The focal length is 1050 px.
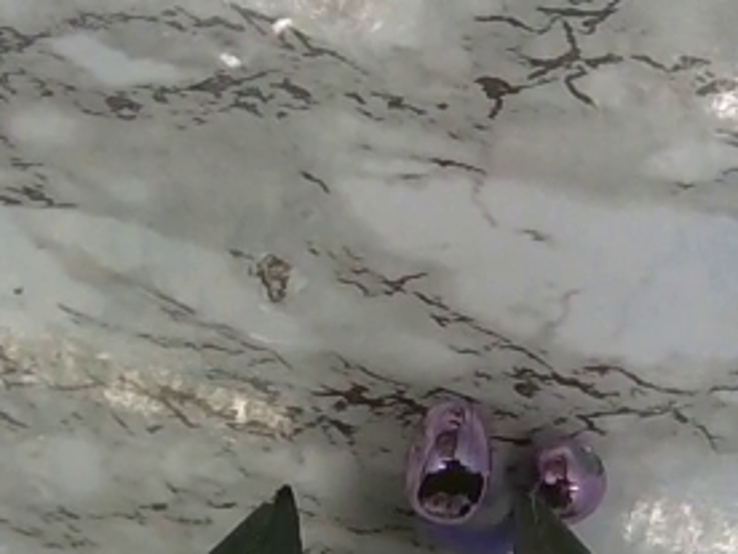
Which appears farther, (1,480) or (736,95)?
(1,480)

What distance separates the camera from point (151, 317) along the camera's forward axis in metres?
0.165

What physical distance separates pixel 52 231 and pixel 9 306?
0.046ft

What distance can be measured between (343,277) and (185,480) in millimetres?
42

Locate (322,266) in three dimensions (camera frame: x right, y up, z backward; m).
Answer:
(-0.007, 0.001, -0.161)

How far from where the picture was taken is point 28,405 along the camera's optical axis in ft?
0.555

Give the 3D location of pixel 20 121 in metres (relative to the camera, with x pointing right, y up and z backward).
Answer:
(-0.051, 0.022, -0.162)

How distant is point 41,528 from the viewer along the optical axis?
17.3 cm

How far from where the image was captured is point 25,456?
171 mm

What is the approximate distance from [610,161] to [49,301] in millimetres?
88

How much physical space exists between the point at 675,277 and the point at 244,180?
66mm

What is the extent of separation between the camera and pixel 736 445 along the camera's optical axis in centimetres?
15.8

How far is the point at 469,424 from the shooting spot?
0.158m

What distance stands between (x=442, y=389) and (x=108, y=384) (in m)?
0.052

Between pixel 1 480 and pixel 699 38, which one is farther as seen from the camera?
pixel 1 480

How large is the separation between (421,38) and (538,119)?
2.0 centimetres

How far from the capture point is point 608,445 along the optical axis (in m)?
0.160

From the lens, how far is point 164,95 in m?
0.159

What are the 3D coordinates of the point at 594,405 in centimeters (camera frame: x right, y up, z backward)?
(3.5, -2.0, -15.9)

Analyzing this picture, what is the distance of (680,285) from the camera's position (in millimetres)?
155
